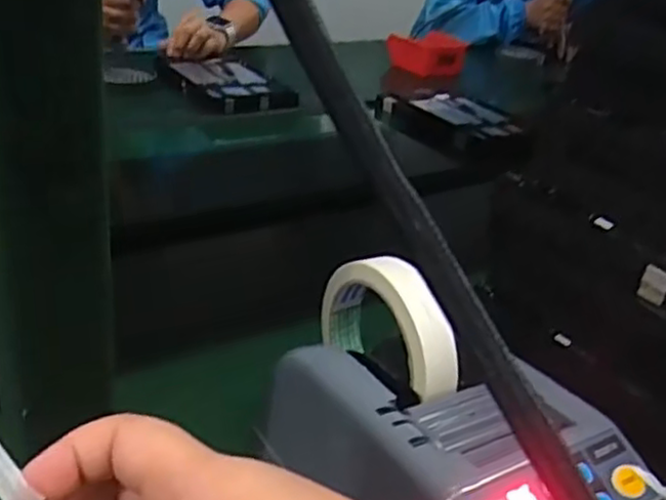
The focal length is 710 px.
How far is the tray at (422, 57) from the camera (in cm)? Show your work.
Opposite edges: (386, 48), (468, 46)
True size ~ 16.7 cm
Apparent size = sqrt((468 - 386)**2 + (48 - 46)**2) = 82 px
Distance = focal length * true size / apparent size = 710 * 16.7 / 82 = 144.6 cm
